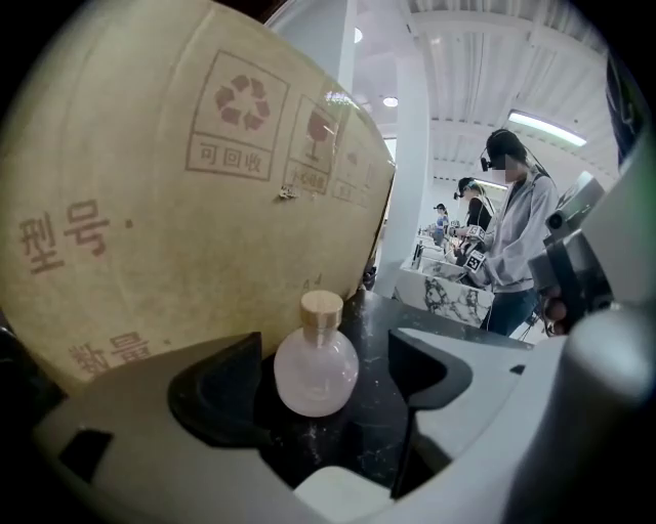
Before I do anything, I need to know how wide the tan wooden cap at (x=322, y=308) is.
28 mm
